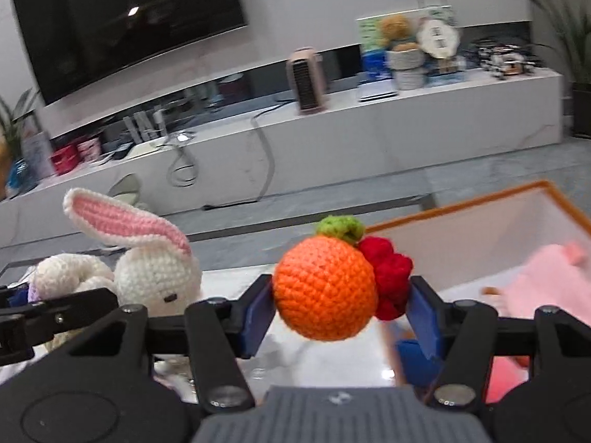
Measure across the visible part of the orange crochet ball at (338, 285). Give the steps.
True span ≈ 3.4 cm
Edge pixels: (273, 295), (375, 281)
Span in pixels = √((375 − 273)² + (295 − 281)²) = 103 px
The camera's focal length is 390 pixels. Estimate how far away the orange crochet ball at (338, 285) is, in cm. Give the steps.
Distance from the camera = focal length × true span / span in pixels = 390 × 3.4 / 103 = 12.9 cm
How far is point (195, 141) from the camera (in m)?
1.496
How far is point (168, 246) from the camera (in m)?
0.205
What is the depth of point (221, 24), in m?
1.403
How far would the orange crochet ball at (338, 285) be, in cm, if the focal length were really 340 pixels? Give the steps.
Distance from the camera = focal length × true span / span in pixels = 340 × 3.4 / 103 = 11.2 cm
